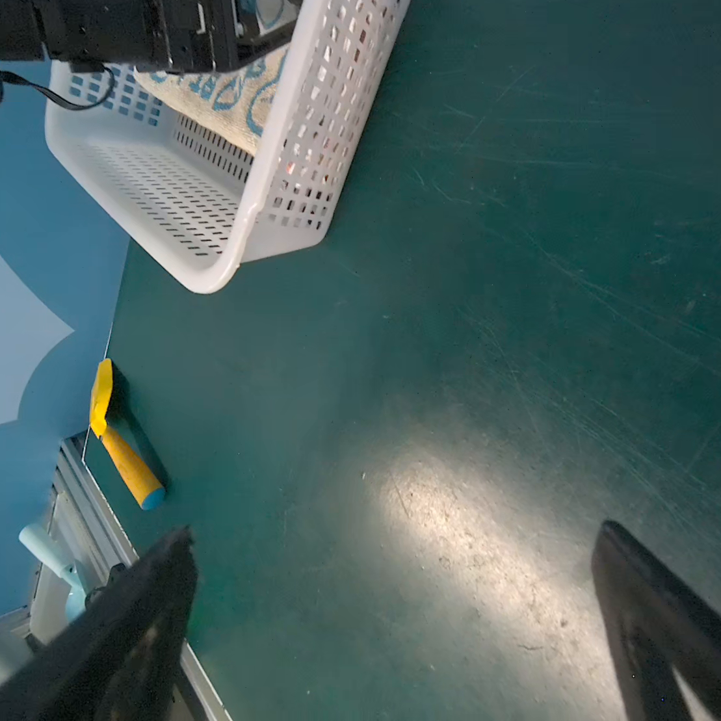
[request] A crop window starts centred on the image; to bring it closer to the white basket at column 209, row 207, should it slide right or left?
[reply] left
[request] Suppose you trimmed away the left half of the picture. Would most of the towel at column 226, row 101 remain?
[reply] no
